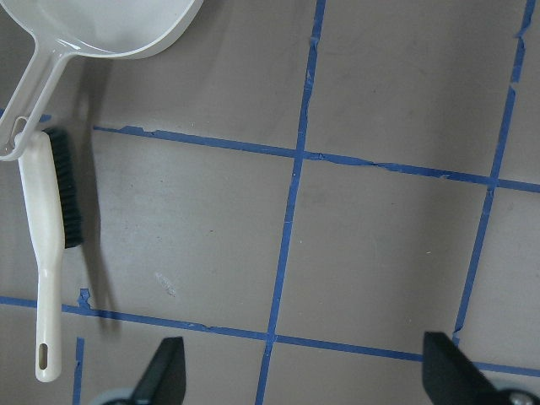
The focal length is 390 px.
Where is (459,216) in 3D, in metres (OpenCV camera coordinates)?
(0.229, 0.017, 0.480)

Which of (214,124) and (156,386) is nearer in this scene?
(156,386)

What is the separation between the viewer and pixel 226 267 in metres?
0.494

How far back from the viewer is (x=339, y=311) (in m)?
0.501

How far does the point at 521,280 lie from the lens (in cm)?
49.1

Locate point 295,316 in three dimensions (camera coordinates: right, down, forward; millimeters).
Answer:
(31, 146, 503)

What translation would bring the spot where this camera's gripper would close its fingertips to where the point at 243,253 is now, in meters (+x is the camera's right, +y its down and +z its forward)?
(-0.047, 0.006, 0.331)

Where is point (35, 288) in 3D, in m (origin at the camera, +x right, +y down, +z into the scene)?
(-0.304, 0.111, 0.503)

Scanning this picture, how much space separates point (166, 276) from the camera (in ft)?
1.632

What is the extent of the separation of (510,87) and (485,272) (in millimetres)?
224

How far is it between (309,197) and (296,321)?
0.533 ft

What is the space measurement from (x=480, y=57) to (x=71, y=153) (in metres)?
0.496

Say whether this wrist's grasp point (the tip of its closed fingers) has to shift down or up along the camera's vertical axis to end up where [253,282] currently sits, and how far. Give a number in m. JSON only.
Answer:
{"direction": "down", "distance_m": 0.043}

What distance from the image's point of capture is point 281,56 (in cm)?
45.4

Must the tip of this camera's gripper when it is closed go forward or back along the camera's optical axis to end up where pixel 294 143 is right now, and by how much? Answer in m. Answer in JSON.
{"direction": "forward", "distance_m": 0.309}

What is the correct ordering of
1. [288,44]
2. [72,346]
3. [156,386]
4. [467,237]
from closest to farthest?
[156,386] < [288,44] < [467,237] < [72,346]

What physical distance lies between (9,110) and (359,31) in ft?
1.250

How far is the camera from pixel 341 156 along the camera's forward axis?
47.0 centimetres

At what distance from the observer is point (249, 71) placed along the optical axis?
45.7 cm

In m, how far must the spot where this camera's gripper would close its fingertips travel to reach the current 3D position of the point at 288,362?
0.384

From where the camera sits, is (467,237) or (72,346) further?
(72,346)

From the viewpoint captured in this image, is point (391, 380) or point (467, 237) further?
point (391, 380)

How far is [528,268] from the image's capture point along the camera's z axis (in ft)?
1.603

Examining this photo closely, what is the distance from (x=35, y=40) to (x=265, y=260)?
1.129ft

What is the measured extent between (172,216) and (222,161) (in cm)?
9.2

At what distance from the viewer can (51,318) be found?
43.0cm

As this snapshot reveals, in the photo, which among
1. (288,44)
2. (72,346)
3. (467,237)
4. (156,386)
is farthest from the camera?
(72,346)
